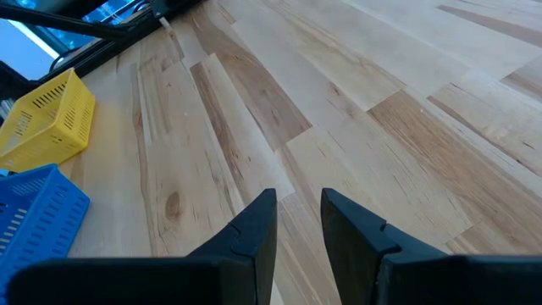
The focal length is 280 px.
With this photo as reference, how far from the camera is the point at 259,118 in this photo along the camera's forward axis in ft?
0.950

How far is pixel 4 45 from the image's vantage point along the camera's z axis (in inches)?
24.58

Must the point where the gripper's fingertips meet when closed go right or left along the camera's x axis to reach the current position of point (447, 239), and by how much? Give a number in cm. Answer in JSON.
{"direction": "right", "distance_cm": 9.4}

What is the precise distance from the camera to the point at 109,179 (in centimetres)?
32.9

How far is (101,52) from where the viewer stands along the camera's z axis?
54.7 centimetres

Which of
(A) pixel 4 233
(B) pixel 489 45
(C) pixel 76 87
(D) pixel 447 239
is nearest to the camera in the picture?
(D) pixel 447 239

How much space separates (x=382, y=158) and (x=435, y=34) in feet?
0.483

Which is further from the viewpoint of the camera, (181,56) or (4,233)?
(181,56)

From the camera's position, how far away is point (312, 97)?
0.911 feet

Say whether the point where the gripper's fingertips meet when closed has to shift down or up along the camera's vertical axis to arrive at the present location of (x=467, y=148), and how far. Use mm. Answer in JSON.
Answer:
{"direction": "up", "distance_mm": 22}

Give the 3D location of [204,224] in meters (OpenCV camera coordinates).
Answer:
(-0.062, 0.062, 0.239)

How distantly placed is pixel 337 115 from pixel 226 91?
0.500 feet

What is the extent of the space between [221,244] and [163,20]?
580mm

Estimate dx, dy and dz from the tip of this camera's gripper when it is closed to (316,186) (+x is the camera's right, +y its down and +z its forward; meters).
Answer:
(0.022, 0.008, 0.110)

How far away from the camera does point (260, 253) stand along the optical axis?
63mm

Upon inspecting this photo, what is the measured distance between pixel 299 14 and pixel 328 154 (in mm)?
242

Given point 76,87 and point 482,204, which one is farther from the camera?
point 76,87

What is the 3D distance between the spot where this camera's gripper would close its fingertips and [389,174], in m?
0.119

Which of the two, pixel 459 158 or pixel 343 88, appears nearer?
pixel 459 158

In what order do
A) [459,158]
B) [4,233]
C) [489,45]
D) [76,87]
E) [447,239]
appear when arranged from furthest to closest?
[76,87] → [4,233] → [489,45] → [459,158] → [447,239]

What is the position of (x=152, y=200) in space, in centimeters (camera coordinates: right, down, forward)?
(-12.5, 4.8, 28.0)

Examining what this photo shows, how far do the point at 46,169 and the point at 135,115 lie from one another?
0.134 metres

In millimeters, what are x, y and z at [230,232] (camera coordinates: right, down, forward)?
(-11, 20, 69)

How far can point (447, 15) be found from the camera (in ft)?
0.891

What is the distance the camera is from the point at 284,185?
0.758ft

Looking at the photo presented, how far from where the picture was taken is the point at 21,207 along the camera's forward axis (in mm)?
314

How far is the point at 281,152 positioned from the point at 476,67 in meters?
0.177
